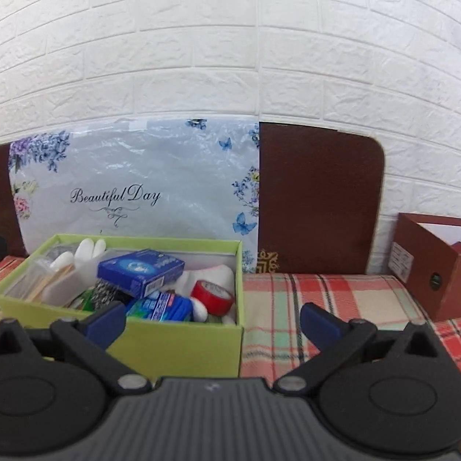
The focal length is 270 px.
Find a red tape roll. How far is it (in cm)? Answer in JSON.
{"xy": [216, 298], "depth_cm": 26.7}
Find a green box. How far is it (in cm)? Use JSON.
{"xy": [157, 349], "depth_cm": 22.5}
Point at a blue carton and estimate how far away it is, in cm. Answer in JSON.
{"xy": [138, 273], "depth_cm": 25.5}
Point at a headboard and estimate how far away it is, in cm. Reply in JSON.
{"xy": [322, 177], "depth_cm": 38.8}
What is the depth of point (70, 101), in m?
0.397
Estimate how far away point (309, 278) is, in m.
0.418
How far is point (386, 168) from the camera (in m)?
0.385
